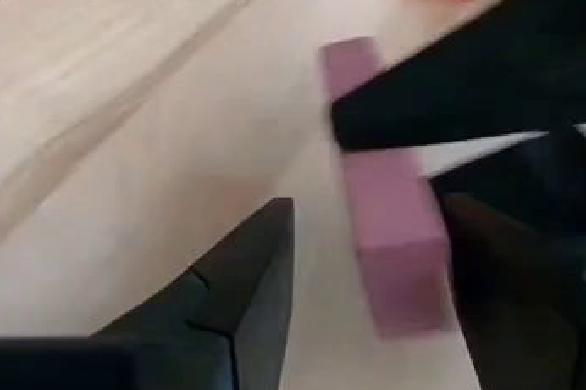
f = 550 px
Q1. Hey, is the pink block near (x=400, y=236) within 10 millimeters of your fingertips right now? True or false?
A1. False

